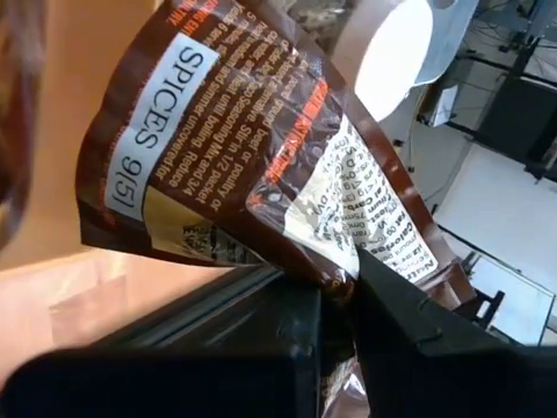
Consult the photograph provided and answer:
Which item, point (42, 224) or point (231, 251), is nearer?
point (231, 251)

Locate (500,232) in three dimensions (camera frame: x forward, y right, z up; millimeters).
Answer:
(3940, 2393, -256)

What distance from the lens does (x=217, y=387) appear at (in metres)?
0.035

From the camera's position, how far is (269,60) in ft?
0.256

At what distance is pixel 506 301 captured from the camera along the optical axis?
359.9 centimetres

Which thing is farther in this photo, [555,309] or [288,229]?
[555,309]

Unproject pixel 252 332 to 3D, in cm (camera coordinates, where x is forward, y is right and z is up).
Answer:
(6.1, -0.4, -2.0)

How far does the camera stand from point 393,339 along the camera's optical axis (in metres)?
0.067

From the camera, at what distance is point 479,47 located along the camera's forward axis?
2922 mm

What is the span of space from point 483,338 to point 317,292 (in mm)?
32

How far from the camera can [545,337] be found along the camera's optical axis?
3.511 meters

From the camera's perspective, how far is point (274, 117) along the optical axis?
0.259 ft

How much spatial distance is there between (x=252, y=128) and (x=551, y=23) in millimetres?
3272

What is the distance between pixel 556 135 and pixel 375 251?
3345mm

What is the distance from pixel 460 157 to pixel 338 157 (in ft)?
15.708

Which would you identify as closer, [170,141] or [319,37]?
[170,141]

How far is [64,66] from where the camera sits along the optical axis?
156 millimetres
